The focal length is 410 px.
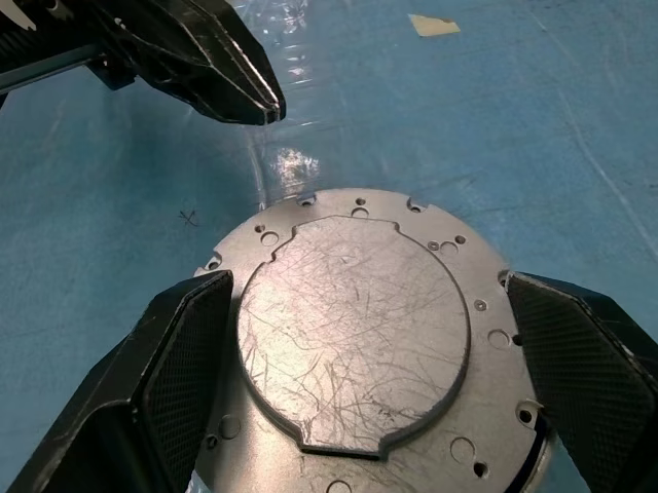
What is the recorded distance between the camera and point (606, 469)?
0.213 ft

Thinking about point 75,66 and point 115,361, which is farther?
point 75,66

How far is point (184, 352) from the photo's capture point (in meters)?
0.073

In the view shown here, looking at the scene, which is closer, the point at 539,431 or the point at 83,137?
the point at 539,431

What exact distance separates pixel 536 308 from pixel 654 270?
3.76 inches

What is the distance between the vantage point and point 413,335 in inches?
3.44

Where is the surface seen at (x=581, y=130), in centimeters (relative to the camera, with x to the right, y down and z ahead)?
(12.1, -5.5, 18.8)

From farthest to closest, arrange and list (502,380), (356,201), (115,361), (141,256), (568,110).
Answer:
(568,110)
(141,256)
(356,201)
(502,380)
(115,361)

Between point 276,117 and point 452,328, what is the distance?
0.068 metres

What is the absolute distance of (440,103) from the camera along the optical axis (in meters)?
0.207

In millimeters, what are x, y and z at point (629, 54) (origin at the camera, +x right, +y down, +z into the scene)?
(165, -104, 215)

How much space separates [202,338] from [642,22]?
0.296m

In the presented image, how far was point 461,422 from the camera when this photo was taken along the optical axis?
0.263 feet

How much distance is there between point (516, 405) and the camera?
3.25 inches

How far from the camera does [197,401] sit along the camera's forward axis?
7.9 centimetres

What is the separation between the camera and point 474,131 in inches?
7.62

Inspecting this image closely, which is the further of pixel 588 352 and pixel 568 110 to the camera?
pixel 568 110

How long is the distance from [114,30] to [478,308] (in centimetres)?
12.6

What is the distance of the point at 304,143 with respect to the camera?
20.1cm

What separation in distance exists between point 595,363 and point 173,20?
12.1 centimetres

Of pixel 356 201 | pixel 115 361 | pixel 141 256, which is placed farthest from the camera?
pixel 141 256

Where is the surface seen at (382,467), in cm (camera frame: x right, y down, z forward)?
(1.1, 4.1, 7.5)

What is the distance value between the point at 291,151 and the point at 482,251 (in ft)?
0.390
